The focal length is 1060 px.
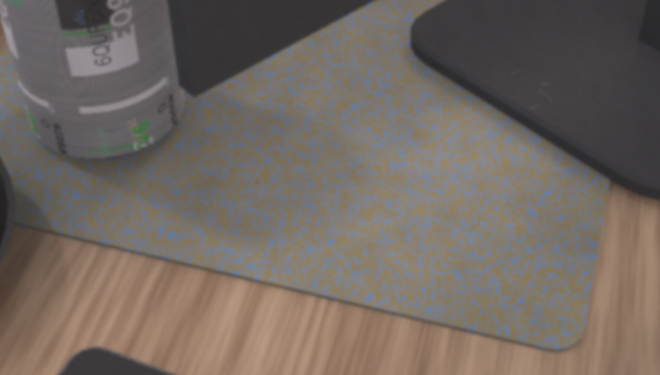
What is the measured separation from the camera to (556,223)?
0.451 m

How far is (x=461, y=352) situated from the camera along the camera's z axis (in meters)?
0.406

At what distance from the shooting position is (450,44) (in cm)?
52.5

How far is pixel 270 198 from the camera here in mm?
463
